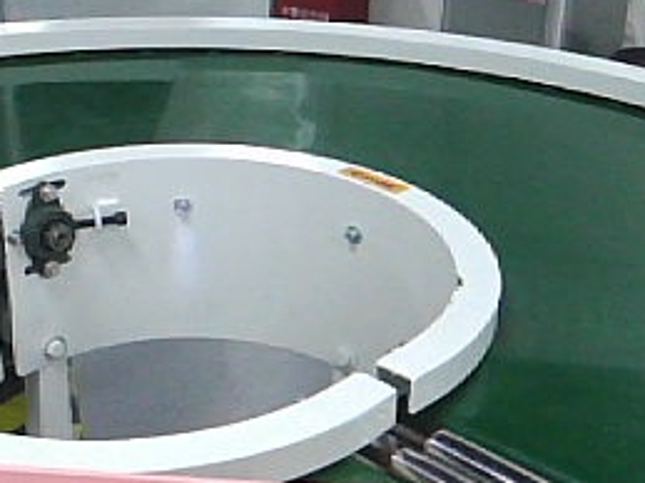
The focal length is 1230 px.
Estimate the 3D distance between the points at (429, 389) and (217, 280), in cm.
50.1
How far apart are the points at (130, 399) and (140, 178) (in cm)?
115.2
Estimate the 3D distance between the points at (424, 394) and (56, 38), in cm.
104.4
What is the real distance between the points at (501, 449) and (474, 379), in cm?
8.1
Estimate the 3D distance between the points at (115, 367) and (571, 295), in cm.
148.5
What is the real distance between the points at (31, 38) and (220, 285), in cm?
59.7
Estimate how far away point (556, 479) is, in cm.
89.8
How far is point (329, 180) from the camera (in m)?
1.31
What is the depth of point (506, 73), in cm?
169.7
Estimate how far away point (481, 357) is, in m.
0.99
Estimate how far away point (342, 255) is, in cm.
131.6
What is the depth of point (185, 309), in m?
1.43
